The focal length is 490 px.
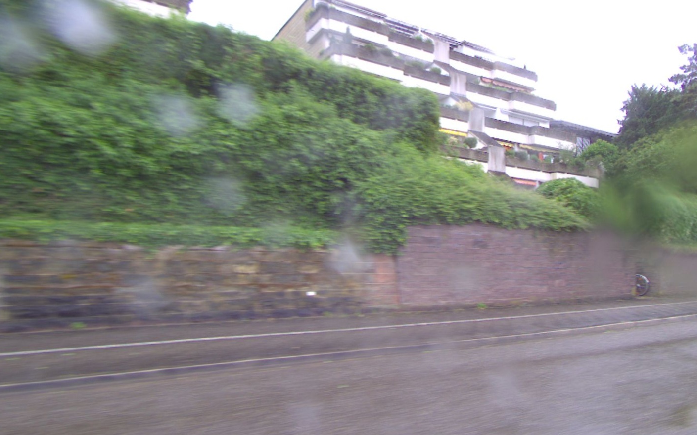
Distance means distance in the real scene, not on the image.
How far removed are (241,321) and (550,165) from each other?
27.7 meters

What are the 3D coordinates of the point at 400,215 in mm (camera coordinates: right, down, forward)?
(1157, -47, 10595)

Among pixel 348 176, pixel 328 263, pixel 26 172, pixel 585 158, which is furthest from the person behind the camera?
pixel 585 158

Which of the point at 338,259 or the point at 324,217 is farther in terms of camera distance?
the point at 324,217

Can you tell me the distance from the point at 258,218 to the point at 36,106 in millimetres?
4040

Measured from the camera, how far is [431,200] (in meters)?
10.9

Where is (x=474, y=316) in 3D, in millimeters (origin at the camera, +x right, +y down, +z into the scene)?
(2533, 1908, 9514)

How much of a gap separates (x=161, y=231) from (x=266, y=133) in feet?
9.35

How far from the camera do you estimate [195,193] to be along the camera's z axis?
958 cm

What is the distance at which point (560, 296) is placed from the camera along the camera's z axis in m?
13.2

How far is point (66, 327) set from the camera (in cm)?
768

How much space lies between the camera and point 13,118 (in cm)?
820

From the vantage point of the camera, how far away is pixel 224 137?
9652 mm

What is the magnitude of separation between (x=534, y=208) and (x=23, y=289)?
11.0 meters

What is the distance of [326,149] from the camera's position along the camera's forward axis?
34.8 feet

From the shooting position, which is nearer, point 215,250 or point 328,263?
point 215,250

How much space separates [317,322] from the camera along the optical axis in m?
8.68

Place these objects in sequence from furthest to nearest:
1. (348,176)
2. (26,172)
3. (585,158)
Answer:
(585,158)
(348,176)
(26,172)

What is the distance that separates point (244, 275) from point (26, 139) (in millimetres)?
4014

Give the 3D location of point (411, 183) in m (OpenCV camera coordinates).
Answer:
(1.41, -0.72, 10.76)

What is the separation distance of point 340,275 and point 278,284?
1.34 m

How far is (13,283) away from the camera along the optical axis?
7.56 meters

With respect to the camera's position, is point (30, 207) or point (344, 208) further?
point (344, 208)
